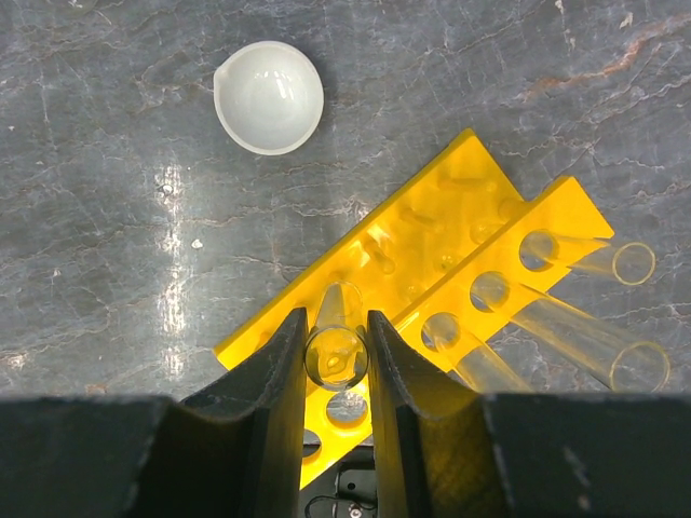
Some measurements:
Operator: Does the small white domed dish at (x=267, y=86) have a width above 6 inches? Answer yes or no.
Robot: No
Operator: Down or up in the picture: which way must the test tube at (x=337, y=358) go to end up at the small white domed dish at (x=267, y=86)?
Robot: up
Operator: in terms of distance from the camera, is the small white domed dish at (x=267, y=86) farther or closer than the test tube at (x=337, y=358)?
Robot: farther
